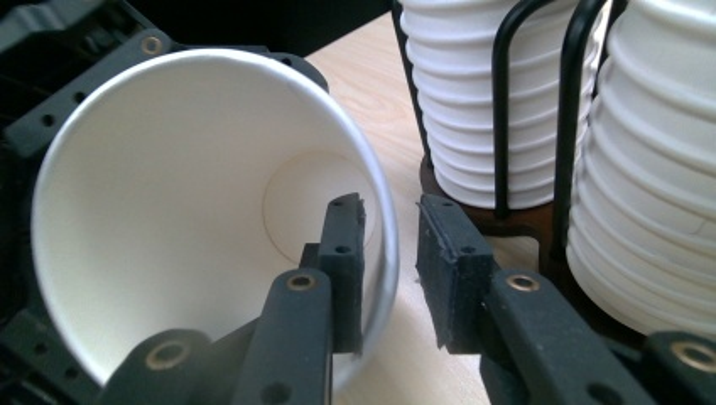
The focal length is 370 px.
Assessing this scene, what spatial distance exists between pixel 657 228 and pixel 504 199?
87 millimetres

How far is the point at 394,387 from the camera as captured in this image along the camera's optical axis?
17.0 centimetres

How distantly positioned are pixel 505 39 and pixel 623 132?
0.051m

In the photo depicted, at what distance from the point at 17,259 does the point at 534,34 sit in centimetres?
17.5

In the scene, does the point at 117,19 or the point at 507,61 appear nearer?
the point at 117,19

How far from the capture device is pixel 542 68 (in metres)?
0.149

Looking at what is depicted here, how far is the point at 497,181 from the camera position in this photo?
0.188 metres

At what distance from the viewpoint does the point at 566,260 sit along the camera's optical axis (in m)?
0.174

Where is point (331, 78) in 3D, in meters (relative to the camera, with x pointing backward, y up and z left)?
(-0.417, 0.141, 0.029)

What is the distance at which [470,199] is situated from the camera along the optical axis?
0.700ft

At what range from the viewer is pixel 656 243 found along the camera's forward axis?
11.6 centimetres

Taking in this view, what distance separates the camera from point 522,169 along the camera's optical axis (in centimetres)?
18.4

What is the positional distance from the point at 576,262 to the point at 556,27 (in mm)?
97

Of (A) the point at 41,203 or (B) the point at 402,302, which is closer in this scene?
(A) the point at 41,203

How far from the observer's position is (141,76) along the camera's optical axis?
0.263 ft

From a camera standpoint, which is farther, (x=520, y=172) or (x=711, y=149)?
(x=520, y=172)

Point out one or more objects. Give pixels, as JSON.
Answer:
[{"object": "black wire holder", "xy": [502, 105]}]

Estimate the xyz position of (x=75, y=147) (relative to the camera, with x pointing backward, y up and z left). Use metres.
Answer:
(-0.083, 0.012, 0.065)
